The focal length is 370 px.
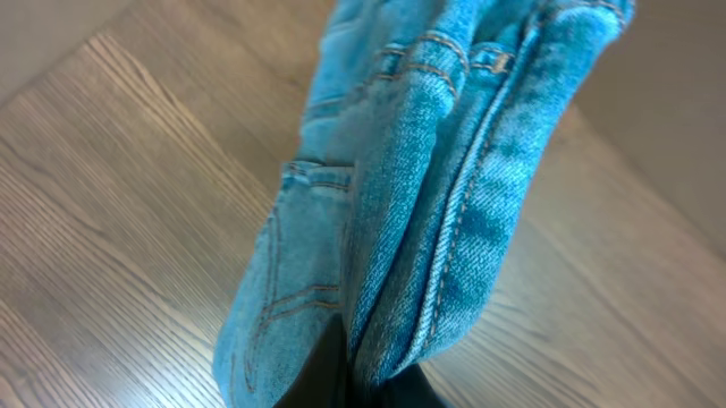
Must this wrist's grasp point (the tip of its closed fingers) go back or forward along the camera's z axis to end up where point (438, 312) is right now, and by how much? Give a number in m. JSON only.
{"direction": "back", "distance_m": 0.019}

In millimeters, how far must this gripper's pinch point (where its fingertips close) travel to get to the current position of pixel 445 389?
401

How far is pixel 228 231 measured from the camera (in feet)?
1.41

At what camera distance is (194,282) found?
0.42 metres

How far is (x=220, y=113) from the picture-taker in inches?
17.48

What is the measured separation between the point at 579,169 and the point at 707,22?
0.19 m

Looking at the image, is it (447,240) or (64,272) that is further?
(64,272)

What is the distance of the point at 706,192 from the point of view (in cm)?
45.6

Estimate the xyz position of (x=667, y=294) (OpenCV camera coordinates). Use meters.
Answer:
(0.402, 0.118, 0.482)

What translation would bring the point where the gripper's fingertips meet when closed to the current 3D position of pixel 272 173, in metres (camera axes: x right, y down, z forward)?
(-0.109, -0.071, 0.348)

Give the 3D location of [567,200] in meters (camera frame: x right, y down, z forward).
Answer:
(0.267, -0.007, 0.481)

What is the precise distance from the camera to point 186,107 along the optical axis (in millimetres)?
440

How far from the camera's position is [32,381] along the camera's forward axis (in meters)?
0.39

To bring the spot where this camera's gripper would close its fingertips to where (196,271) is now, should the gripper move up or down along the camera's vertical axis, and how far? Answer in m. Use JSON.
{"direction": "down", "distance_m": 0.043}

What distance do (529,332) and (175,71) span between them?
1.772ft

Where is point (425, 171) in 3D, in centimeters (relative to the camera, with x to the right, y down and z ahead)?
(1.5, -0.8, 8.7)

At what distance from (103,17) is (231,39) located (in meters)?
0.15

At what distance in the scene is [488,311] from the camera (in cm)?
45.3

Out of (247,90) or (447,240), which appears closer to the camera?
(447,240)

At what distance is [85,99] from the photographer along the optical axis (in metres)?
0.43

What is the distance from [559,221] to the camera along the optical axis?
0.48 metres

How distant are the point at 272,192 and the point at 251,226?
0.05 m

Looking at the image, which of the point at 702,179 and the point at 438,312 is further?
the point at 702,179

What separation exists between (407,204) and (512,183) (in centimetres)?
2.4

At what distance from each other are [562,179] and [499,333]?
0.709 ft

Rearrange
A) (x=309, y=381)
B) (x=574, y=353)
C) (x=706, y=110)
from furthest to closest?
(x=574, y=353)
(x=706, y=110)
(x=309, y=381)

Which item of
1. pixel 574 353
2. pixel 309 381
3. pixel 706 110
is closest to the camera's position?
pixel 309 381
